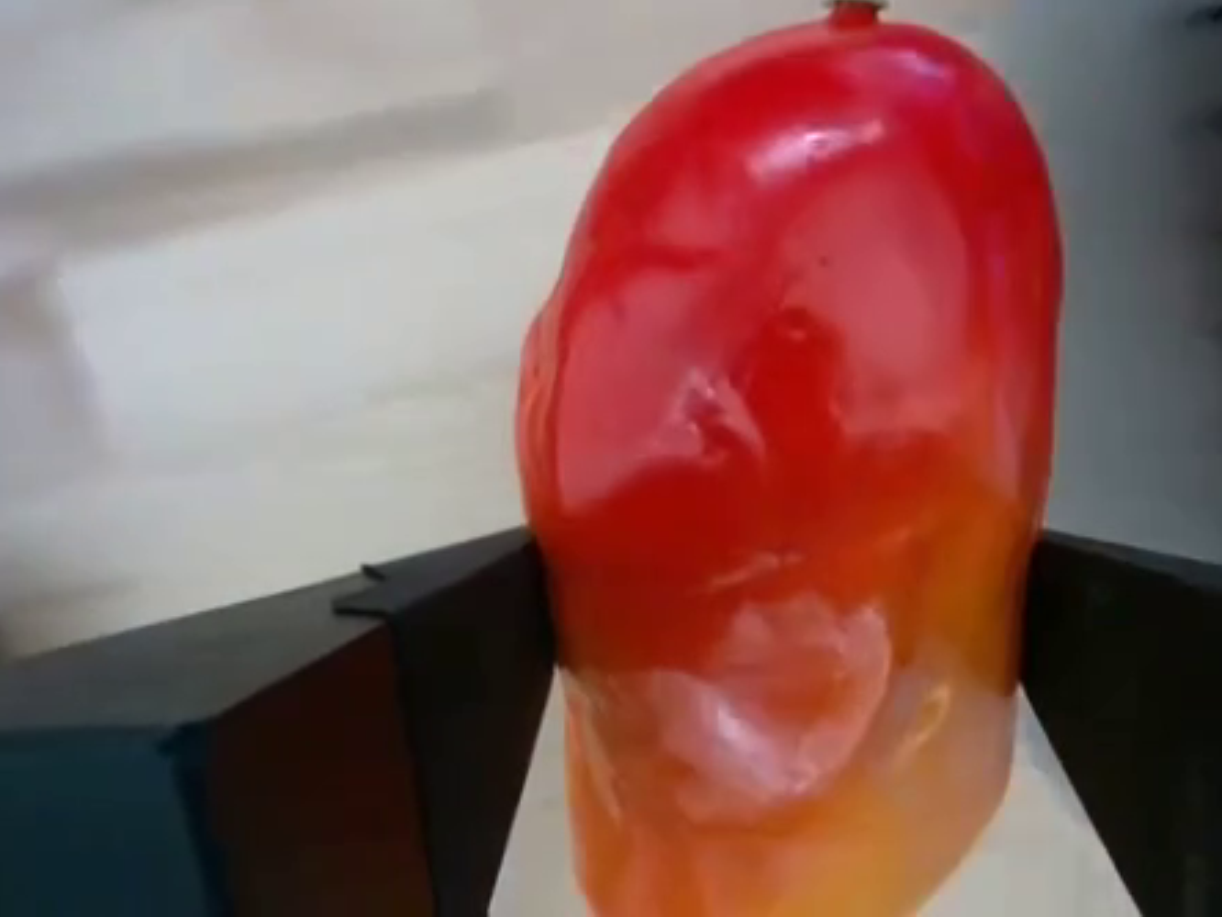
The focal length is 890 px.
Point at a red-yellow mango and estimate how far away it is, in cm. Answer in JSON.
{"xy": [794, 450], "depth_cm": 8.2}
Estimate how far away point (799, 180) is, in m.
0.080
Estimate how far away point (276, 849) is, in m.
0.045
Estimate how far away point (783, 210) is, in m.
0.080
